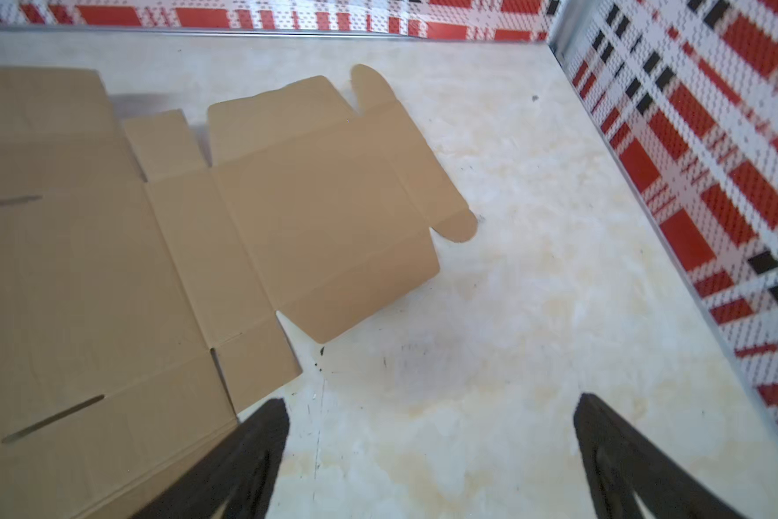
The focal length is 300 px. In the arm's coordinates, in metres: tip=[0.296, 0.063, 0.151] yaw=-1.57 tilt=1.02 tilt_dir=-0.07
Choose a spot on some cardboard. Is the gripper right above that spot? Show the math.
Cardboard: at (156, 253)
Where the gripper would land: (402, 431)
Error right in the image ≈ -0.213 m
Error up in the image ≈ 0.123 m
Image right, in the arm's axes = (cos(yaw), sin(yaw)) = (cos(-1.57), sin(-1.57)) = (0.001, -1.000)
Image up, in the arm's axes = (-sin(yaw), cos(yaw)) = (1.000, 0.001)
Move = error right × image right + error up × image up = -0.213 × (0.001, -1.000) + 0.123 × (1.000, 0.001) = (0.123, 0.213) m
Goal = tip + move = (0.296, 0.063) + (0.123, 0.213) = (0.419, 0.276) m
Distance to move = √(0.123² + 0.213²) = 0.246 m
Lined up (within 0.02 m)? 0.246 ≥ 0.02, so no
